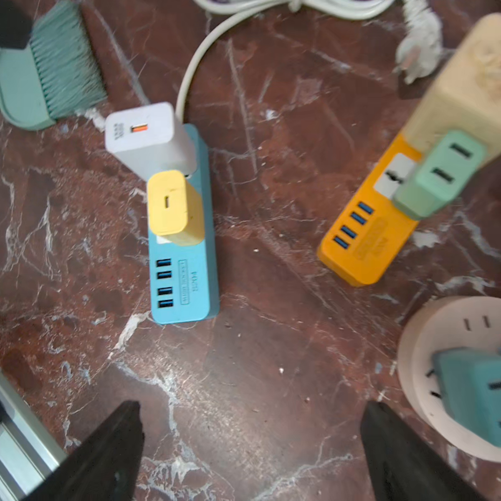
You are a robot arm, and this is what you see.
Operator: Quick one: tapping the teal adapter seen at (432, 186) to move it farther from the blue power strip. left or right side, as seen in the image?
A. right
B. left
Robot: B
Operator: To drag the yellow plug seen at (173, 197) away from the centre of the photo, which way should it be pulled, left or right?
A. right
B. left
Robot: B
Operator: With a barrier placed midway between the blue power strip and the teal adapter seen at (432, 186), which side of it in the image, left or right, would the arm reach to grab the teal adapter seen at (432, 186)?
A. right
B. left
Robot: A
Operator: Sorting the image centre and the white adapter seen at (148, 140) by x descending, which comes first, the object or the centre?
A. the object
B. the centre
Robot: B
Operator: Would telling the robot to swing its gripper leftward in the camera frame send it away from it or toward it, with respect to the yellow plug?
A. away from it
B. toward it
Robot: B
